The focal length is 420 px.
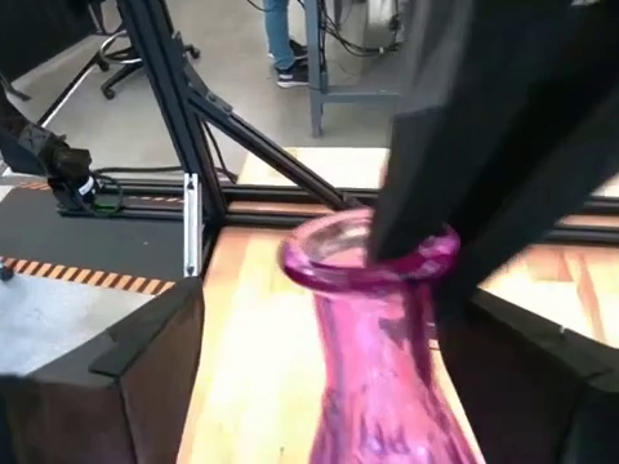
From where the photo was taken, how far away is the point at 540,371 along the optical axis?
0.223ft

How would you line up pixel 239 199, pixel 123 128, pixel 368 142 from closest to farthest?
pixel 239 199 → pixel 368 142 → pixel 123 128

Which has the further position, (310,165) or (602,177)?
(310,165)

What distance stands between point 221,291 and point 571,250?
1.512ft

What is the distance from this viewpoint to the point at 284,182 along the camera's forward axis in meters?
0.668

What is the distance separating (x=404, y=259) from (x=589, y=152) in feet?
0.111

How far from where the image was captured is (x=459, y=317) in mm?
92

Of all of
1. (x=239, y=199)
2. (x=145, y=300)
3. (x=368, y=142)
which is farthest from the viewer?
(x=368, y=142)

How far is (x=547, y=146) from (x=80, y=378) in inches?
3.20

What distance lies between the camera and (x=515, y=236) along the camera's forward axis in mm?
77

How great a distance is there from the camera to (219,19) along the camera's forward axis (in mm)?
2842

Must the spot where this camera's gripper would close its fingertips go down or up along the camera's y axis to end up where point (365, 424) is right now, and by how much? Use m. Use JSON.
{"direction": "down", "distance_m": 0.028}

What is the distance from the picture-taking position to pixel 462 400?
3.64 inches

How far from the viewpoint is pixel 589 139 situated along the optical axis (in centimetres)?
6.8

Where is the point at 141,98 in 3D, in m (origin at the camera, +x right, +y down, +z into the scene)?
(-0.941, -0.746, 2.248)

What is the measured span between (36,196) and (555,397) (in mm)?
2237

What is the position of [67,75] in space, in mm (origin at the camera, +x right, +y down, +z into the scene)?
(-1523, -988, 2484)

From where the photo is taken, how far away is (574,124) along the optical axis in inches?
2.70

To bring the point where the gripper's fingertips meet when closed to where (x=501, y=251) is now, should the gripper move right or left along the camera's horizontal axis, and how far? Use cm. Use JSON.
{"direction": "right", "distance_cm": 3.3}

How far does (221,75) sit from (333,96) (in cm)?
85.9

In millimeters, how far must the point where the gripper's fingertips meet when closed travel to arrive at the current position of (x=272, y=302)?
443

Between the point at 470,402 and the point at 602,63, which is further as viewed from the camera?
the point at 470,402

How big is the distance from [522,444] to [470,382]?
0.016m

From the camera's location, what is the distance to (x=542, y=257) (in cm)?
56.2

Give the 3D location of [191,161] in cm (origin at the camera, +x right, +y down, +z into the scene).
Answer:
(-15.4, -9.2, 53.3)

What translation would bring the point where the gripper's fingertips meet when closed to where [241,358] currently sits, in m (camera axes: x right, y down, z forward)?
(-0.083, 0.135, 0.388)

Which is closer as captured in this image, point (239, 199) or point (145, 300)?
point (239, 199)
